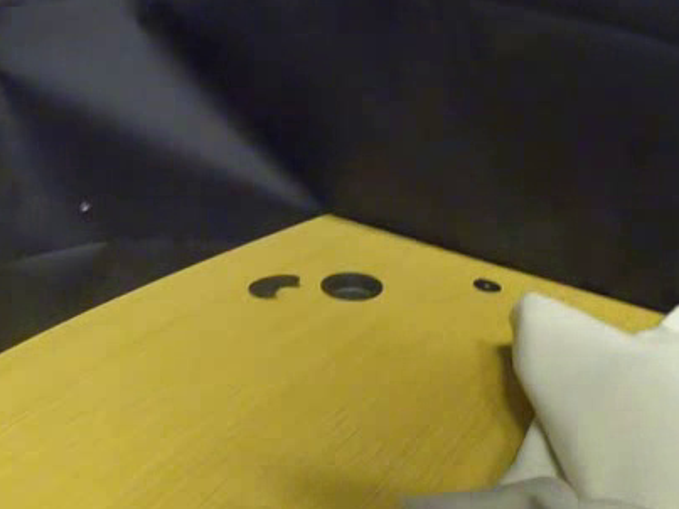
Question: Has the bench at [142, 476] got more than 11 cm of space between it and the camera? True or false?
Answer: true

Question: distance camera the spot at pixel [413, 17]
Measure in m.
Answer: approx. 0.403 m

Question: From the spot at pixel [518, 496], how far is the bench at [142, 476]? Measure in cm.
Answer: approx. 20.7 cm

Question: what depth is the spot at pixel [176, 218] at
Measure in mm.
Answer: approx. 622 mm

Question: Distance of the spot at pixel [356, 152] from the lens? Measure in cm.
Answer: approx. 51.6 cm

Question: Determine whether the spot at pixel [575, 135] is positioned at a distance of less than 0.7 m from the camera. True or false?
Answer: true

